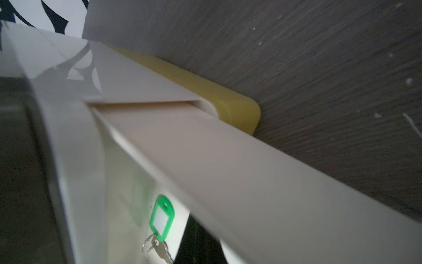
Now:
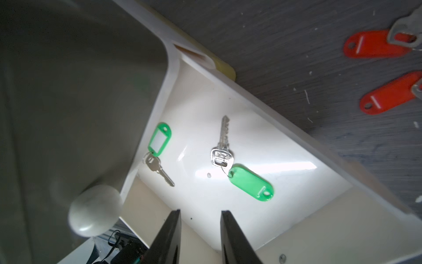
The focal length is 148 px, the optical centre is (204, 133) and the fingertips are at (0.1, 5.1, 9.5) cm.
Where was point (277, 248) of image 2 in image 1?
out of view
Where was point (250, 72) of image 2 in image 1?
[283, 101]
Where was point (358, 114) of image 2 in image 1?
out of view
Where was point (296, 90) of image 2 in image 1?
[381, 116]
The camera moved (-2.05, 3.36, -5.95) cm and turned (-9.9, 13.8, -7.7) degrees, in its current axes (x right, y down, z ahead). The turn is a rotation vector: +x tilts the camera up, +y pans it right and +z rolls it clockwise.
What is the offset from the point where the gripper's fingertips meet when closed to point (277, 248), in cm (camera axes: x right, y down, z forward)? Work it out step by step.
Same point in image 1: out of view, so can't triangulate
Depth by eye ≈ 15.5 cm
Right of the camera ≈ 7.7 cm
Down from the camera ≈ 11.3 cm
Offset = (right, down, depth) − fingertips = (7.7, 11.3, 15.5) − (0.1, 5.1, 9.5) = (7.6, 6.2, 6.0) cm
Between the fingers? no
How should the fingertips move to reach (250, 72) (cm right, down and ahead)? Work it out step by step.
Same point in image 1: (283, 101)
Lens distortion: small, but non-square pixels can throw off triangulation
Depth by eye ≈ 19.9 cm
Right of the camera ≈ 6.2 cm
Down from the camera ≈ -7.5 cm
Offset = (right, down, depth) − fingertips = (6.2, -7.5, 19.9) − (0.1, 5.1, 9.5) = (6.1, -12.6, 10.4) cm
Between the fingers? no
